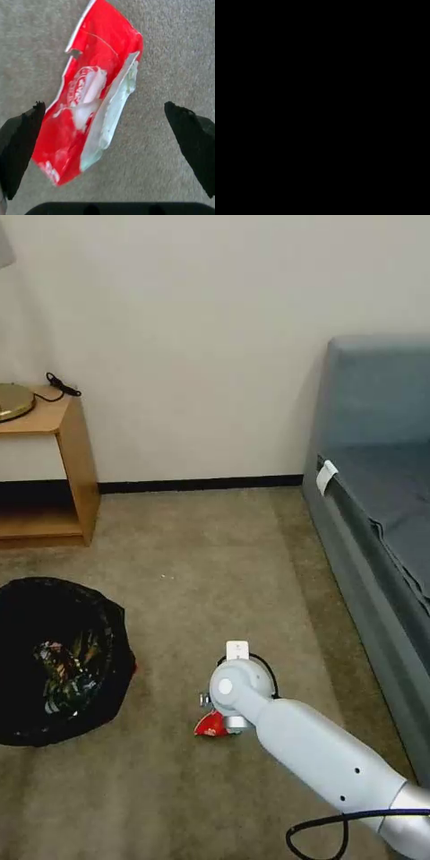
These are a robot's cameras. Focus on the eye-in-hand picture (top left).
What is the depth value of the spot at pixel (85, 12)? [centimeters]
15.5 centimeters.

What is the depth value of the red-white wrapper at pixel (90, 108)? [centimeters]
13.5 centimeters.

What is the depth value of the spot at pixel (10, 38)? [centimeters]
16.5 centimeters.

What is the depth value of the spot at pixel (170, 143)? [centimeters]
19.7 centimeters.

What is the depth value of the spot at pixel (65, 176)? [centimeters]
14.2 centimeters.

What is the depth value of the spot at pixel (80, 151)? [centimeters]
14.3 centimeters.

